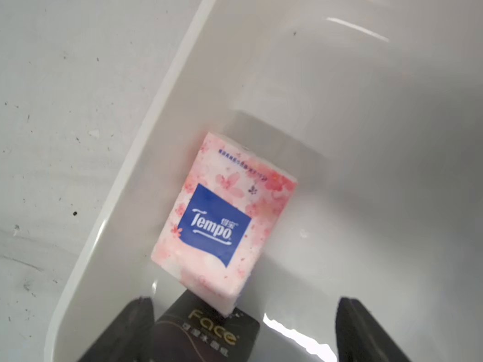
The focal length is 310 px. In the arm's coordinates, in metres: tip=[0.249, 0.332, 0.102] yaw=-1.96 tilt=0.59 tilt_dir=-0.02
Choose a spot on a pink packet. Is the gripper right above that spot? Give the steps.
Pink packet: at (223, 217)
Going straight down, the gripper lands at: (281, 247)
Offset right in the image: about -0.026 m
Offset up in the image: about 0.019 m
Image right, in the arm's axes = (cos(yaw), sin(yaw)) = (cos(-1.96), sin(-1.96)) = (-0.379, -0.925)
Image up, in the arm's axes = (-sin(yaw), cos(yaw)) = (0.925, -0.379)
Move = offset right * image right + offset up * image up = -0.026 * (-0.379, -0.925) + 0.019 * (0.925, -0.379) = (0.027, 0.017) m
New position = tip + move = (0.249, 0.332) + (0.027, 0.017) = (0.276, 0.349) m
Distance to move = sqrt(0.027^2 + 0.017^2) = 0.032 m
Lined up (within 0.02 m)? 0.032 >= 0.02, so no
